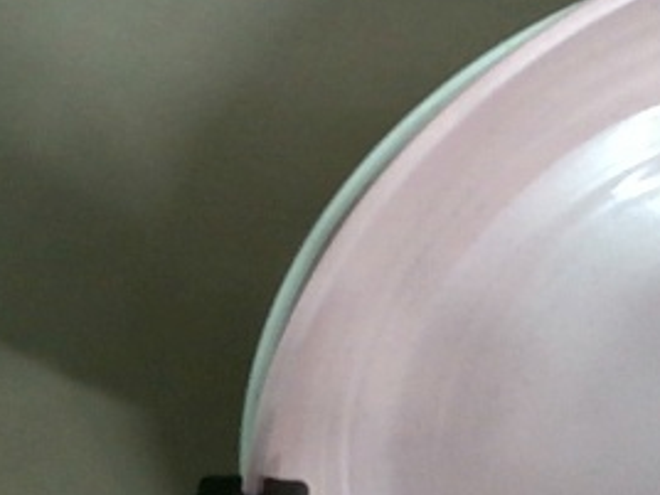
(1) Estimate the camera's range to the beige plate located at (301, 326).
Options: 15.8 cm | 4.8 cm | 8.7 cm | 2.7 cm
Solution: 15.8 cm
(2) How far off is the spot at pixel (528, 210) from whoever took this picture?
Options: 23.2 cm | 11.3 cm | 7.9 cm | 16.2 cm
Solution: 16.2 cm
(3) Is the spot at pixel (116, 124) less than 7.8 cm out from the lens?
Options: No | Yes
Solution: No
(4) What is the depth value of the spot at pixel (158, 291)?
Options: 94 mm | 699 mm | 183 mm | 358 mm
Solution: 183 mm
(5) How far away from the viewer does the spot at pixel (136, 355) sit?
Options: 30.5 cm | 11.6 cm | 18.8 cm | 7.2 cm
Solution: 18.8 cm
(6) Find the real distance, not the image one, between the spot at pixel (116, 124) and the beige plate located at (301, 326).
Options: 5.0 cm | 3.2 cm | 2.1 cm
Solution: 5.0 cm
